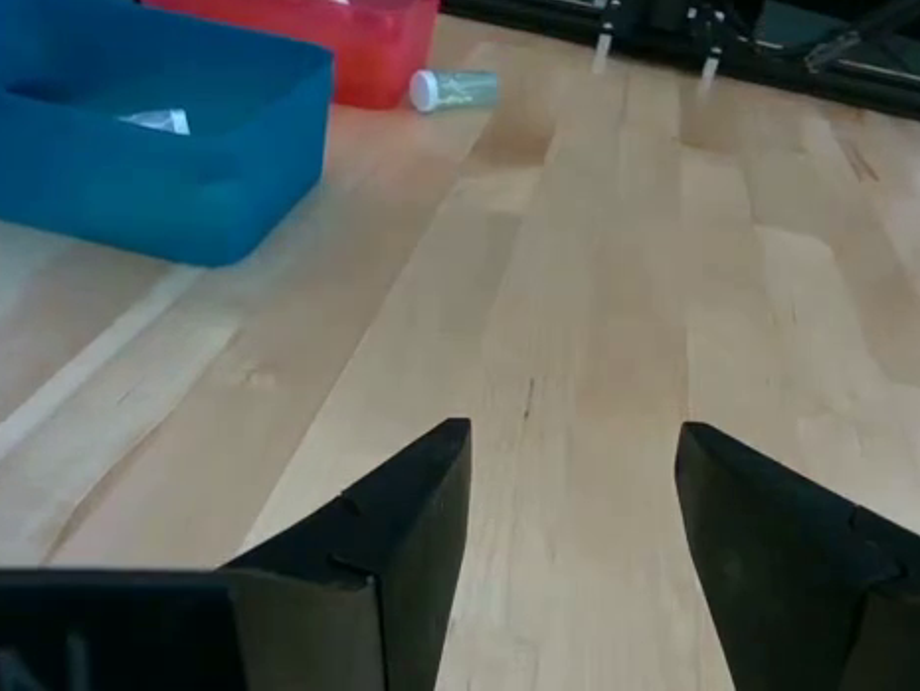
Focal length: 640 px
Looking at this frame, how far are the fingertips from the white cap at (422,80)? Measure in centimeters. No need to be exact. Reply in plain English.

It measures 40 cm.

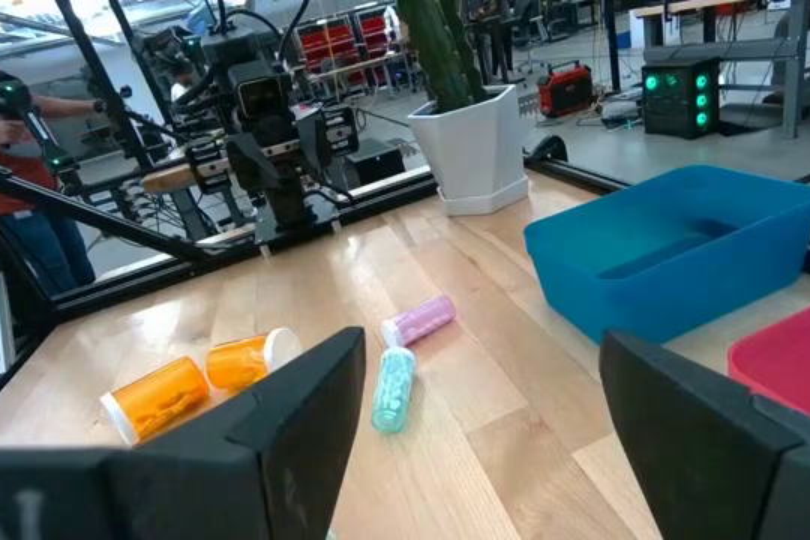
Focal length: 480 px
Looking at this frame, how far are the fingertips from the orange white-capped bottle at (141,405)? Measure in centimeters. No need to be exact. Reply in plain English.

It measures 37 cm.

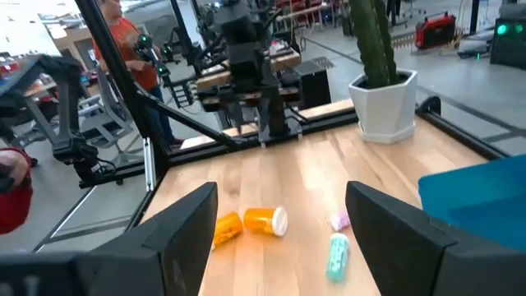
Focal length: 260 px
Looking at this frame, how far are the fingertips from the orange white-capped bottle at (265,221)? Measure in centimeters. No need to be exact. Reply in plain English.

It measures 36 cm.

